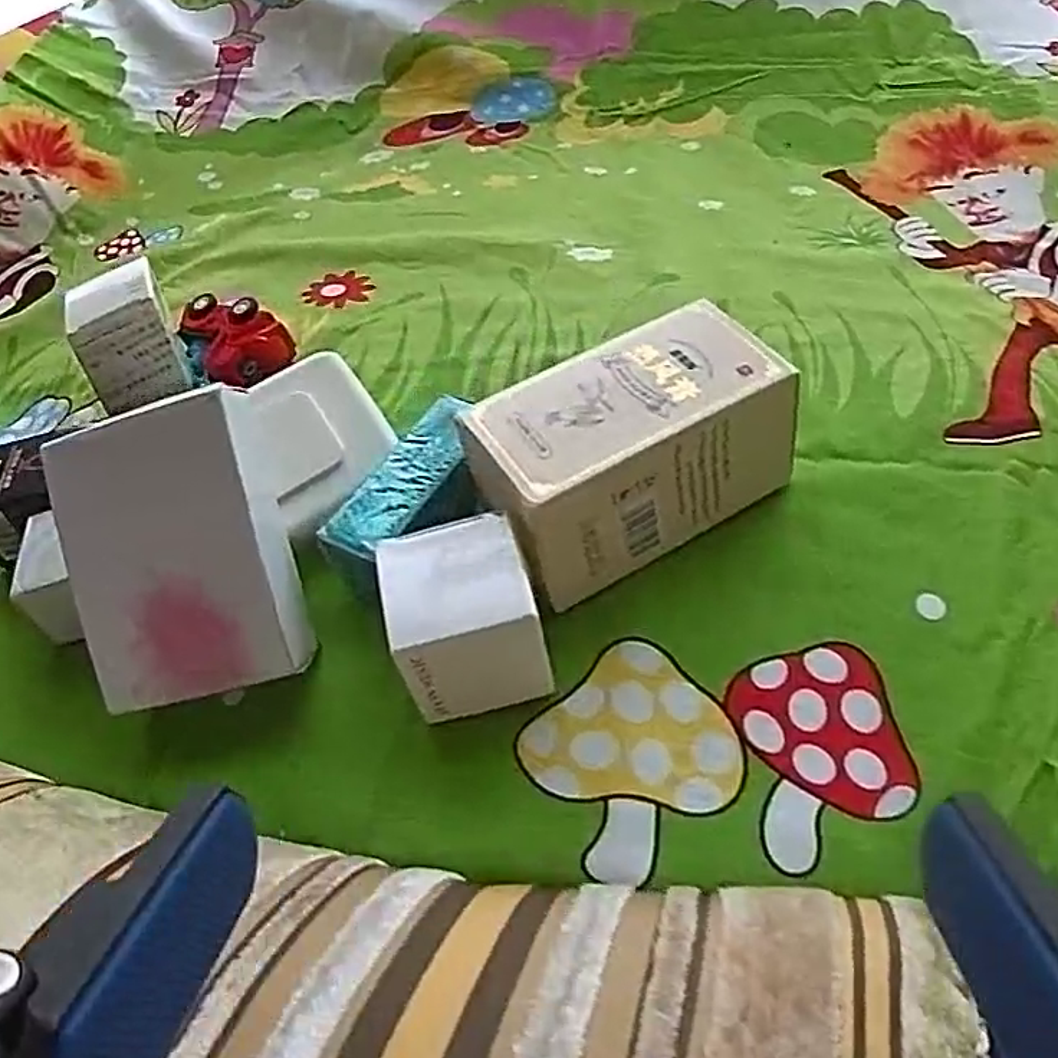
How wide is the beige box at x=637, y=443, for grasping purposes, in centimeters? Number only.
6.8

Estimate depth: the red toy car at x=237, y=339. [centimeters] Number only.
35.1

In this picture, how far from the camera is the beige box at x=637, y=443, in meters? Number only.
0.252

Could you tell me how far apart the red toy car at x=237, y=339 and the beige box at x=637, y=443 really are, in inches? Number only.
7.9

